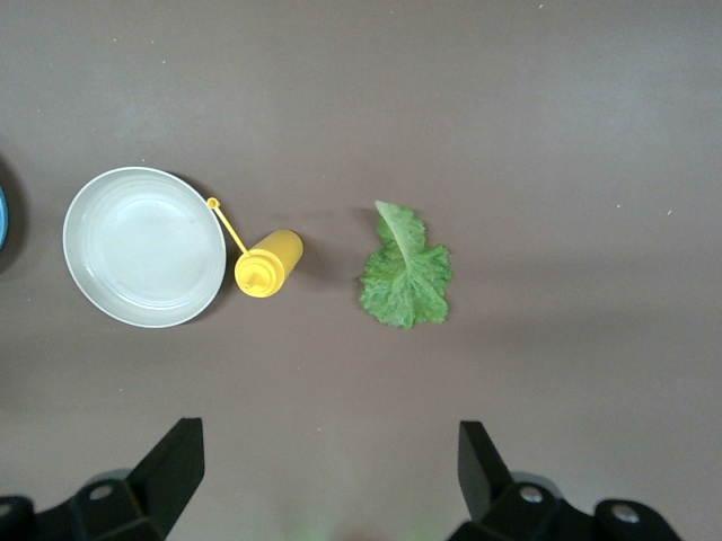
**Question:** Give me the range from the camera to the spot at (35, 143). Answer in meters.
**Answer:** Roughly 0.522 m from the viewpoint.

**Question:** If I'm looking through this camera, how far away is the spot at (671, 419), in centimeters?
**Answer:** Depth: 59.5 cm.

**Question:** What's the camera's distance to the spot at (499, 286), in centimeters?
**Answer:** 55.6 cm or so.

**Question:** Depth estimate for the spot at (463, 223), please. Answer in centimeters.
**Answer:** About 53.9 cm.

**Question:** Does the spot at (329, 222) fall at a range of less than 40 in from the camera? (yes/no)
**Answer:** Yes.

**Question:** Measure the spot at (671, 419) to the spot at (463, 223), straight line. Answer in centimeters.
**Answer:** I'd say 40.4 cm.

